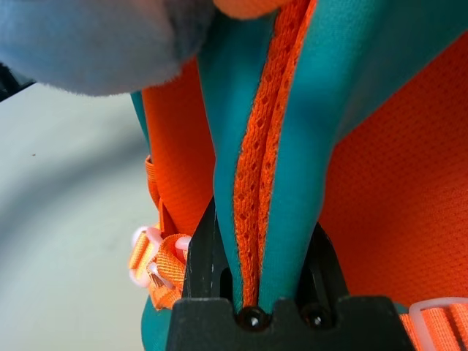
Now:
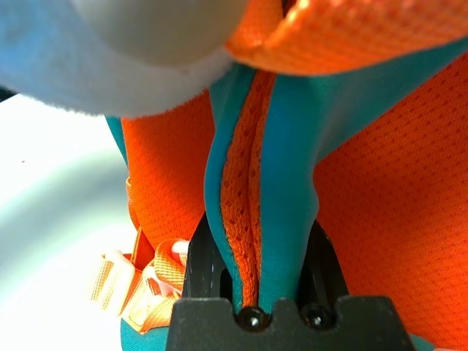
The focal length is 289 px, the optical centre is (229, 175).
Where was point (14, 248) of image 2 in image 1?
[48, 237]
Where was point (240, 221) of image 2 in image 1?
moved
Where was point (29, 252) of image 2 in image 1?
[62, 240]
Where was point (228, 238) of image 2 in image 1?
moved
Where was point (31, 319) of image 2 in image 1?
[73, 300]
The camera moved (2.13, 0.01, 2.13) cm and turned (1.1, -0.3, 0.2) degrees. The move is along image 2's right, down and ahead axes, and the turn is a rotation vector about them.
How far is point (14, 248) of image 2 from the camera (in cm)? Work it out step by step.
In image 1: (48, 237)
Lens distortion: small
Without the rotation = (48, 237) rotated by (-1.1, 0.3, -0.2) degrees = (50, 243)
Shift in x = 50 - 14 = 36 px
Pixels from centre = 50 - 229 = -179 px
Depth = (focal length * move right - pixels from centre * move ahead) / shift = (289 * 2.13 - (-179) * 2.13) / 36 = (615.57 - (-381.27)) / 36 = 996.84 / 36 = 27.7 cm
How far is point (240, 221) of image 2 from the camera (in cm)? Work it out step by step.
In image 1: it moved, so can't triangulate
Depth ≈ 7.0 cm
